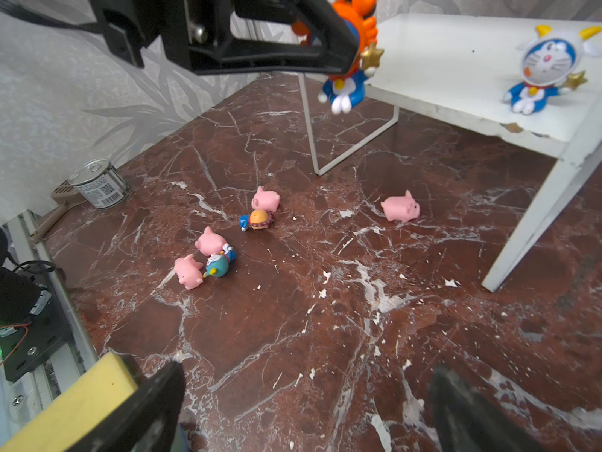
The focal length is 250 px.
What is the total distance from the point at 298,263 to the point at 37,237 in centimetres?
51.8

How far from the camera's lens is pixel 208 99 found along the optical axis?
0.78 meters

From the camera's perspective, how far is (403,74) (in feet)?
0.83

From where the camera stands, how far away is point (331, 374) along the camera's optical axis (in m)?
0.25

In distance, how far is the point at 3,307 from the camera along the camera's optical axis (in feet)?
1.06

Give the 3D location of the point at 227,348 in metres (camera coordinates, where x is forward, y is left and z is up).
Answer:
(0.285, 0.083, -0.129)

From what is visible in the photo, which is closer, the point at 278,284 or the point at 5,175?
the point at 278,284

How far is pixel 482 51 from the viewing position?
0.828 ft

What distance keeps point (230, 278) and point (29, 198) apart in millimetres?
561

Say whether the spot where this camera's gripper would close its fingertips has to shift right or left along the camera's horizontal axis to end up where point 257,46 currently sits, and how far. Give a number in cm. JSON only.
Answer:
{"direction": "left", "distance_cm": 2.0}

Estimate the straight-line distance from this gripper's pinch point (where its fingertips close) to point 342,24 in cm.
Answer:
13.0

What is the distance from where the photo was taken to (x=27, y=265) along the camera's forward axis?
42.5cm

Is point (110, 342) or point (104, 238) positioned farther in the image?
point (104, 238)

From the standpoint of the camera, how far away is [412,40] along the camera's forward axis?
30.7cm

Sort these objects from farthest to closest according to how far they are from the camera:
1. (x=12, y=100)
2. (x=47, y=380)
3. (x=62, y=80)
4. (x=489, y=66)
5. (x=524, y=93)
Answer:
(x=62, y=80)
(x=12, y=100)
(x=47, y=380)
(x=489, y=66)
(x=524, y=93)

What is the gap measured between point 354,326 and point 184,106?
73.6cm

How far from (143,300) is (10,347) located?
0.556 feet

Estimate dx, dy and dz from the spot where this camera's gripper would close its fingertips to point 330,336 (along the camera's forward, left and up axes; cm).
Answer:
(17.7, -3.1, -6.0)

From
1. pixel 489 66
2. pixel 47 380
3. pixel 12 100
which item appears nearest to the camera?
pixel 489 66

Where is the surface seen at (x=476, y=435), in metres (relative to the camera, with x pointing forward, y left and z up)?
(0.068, -0.047, -0.053)

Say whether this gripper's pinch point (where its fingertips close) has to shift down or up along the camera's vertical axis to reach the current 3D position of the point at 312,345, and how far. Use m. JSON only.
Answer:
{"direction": "down", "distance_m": 0.068}

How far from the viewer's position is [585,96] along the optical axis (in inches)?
6.97

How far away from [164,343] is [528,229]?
14.98 inches

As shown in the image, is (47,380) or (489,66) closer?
(489,66)

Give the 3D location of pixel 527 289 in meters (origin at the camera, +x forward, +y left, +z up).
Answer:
(0.262, -0.235, -0.062)

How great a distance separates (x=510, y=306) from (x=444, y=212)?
0.427ft

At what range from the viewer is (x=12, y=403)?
0.29 metres
